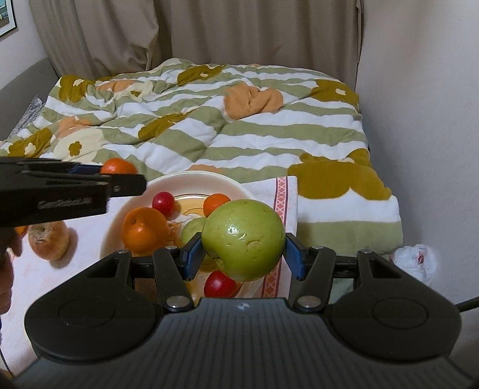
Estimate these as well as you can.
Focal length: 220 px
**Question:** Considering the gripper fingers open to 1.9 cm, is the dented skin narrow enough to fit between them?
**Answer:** Nope.

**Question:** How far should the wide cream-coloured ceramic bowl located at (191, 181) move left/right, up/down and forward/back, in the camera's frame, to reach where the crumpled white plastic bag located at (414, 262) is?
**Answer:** Right 52.7 cm / down 21.3 cm / forward 14.5 cm.

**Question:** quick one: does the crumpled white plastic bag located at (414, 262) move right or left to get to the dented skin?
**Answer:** Left.

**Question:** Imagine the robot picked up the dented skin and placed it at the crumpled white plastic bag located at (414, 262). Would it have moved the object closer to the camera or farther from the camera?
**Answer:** Farther.

